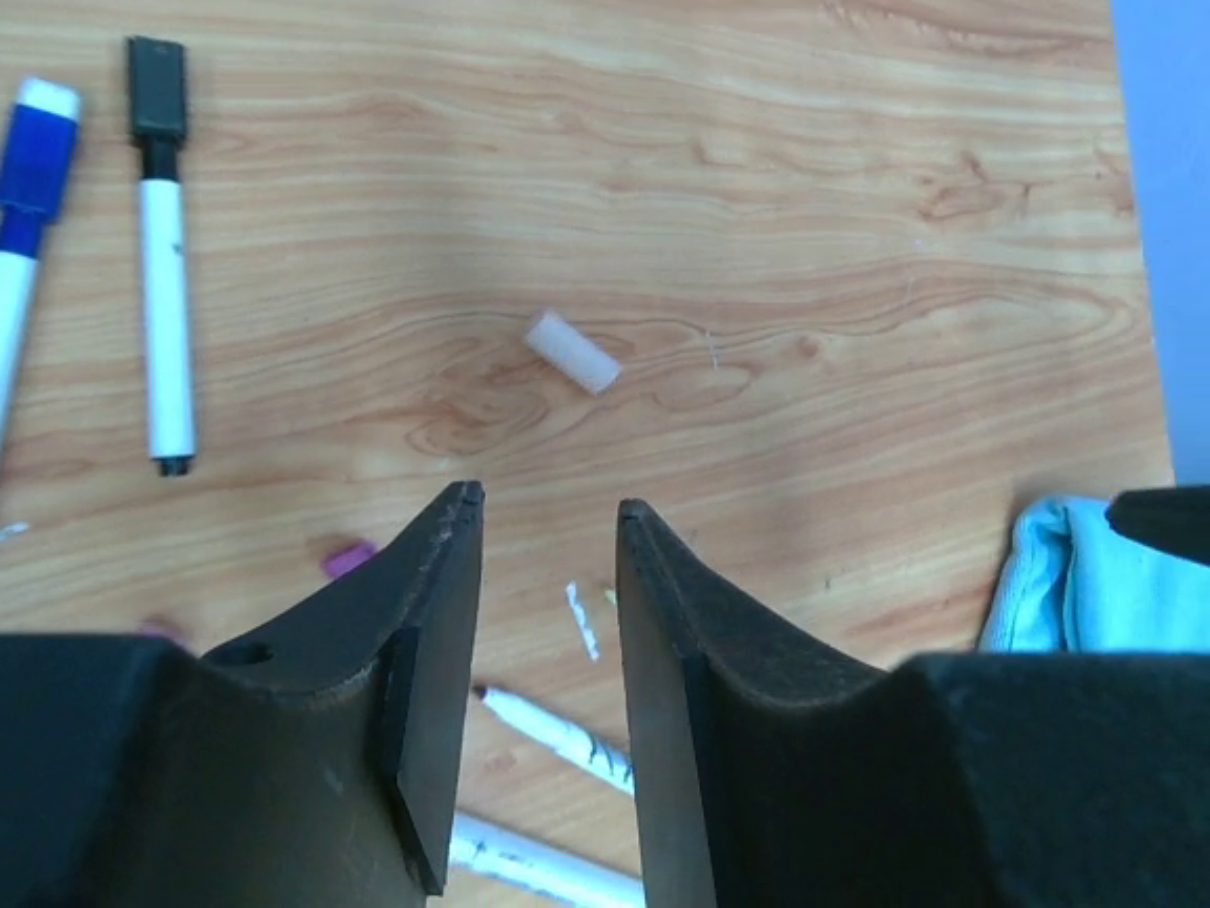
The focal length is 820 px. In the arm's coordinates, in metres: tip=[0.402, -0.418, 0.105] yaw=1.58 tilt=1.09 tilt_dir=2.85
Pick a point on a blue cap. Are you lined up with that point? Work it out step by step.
Blue cap: at (45, 114)
Where the gripper would land if lowered vertically: (388, 514)
Error right in the image ≈ -0.090 m
Error up in the image ≈ 0.086 m
Image right, in the arm's axes = (cos(yaw), sin(yaw)) = (cos(1.58), sin(1.58)) = (-0.009, 1.000)
Image up, in the arm's axes = (-sin(yaw), cos(yaw)) = (-1.000, -0.009)
Move = error right × image right + error up × image up = -0.090 × (-0.009, 1.000) + 0.086 × (-1.000, -0.009) = (-0.085, -0.091) m
New position = tip + move = (0.402, -0.418) + (-0.085, -0.091) = (0.317, -0.509) m
Length of the move = √((-0.085)² + (-0.091)²) = 0.125 m
Lined up (within 0.02 m)? 0.125 ≥ 0.02, so no
